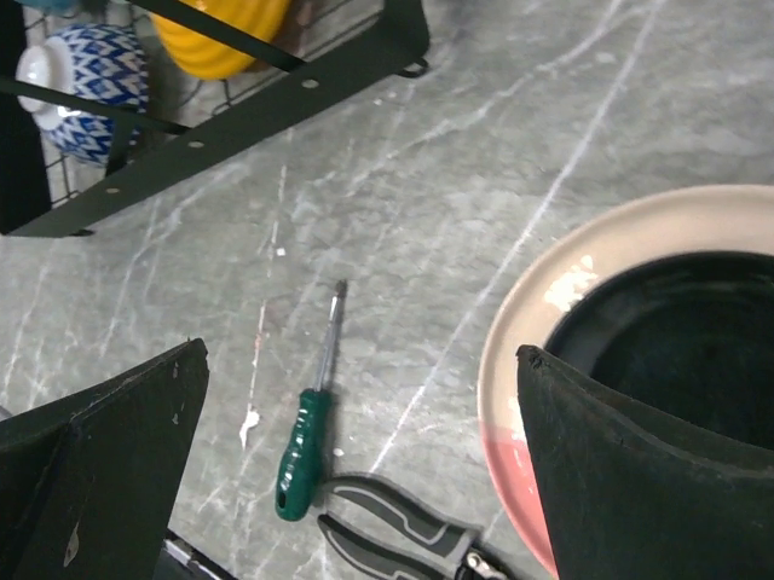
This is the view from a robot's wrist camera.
**which way from the jaws is the orange bowl near (x=207, y=59) in the image, right or left?**
left

**Which sideways move, left or right, lines the gripper up with the rack near (x=209, y=129)?**
left

